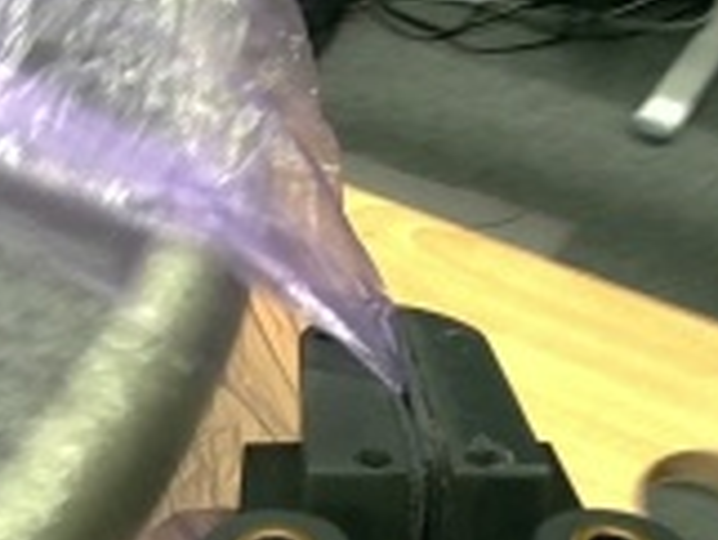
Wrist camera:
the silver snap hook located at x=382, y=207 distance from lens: Not in the image.
nearest pick (the bag located at x=354, y=314, pixel x=697, y=82): The bag located at x=354, y=314.
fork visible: 0.
